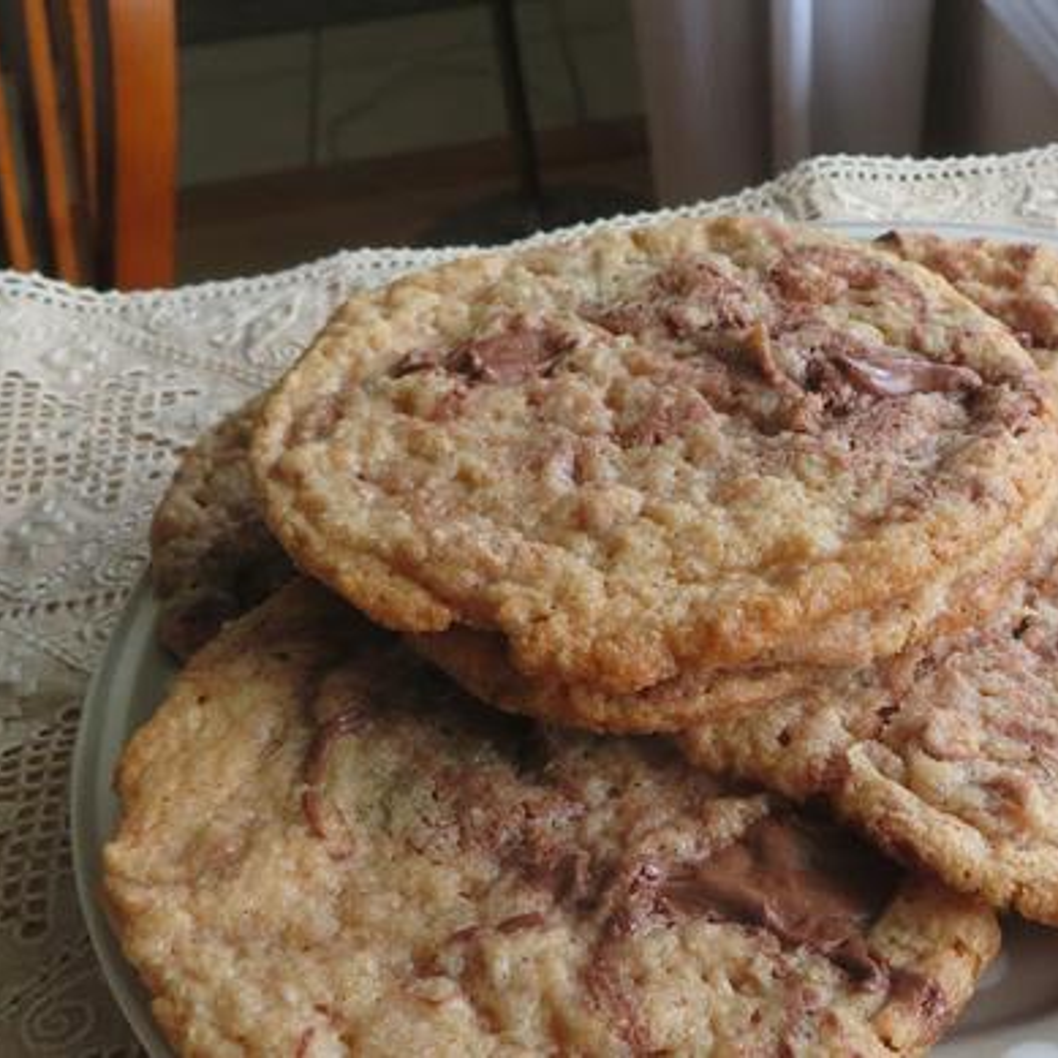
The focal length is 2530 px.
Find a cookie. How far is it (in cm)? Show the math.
Pixel: (488, 877)
Edge pixels: (121, 795), (977, 975)
Size in the image = √((977 - 121)² + (975 - 795)²) = 875 px
Real size ≈ 10.1 cm
Depth = focal length × real size / size in the image = 2530 × 10.1 / 875 = 29.2 cm
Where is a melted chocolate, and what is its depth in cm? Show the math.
Pixel: (792, 888)
Edge pixels: (670, 874), (885, 904)
Size in the image = √((885 - 670)² + (904 - 874)²) = 217 px
Real size ≈ 2.5 cm
Depth = focal length × real size / size in the image = 2530 × 2.5 / 217 = 29.1 cm
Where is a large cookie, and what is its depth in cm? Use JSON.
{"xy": [651, 447], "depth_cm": 31.8}
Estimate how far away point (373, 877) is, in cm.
29.5
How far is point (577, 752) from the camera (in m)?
0.31
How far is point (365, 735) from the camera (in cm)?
31.1
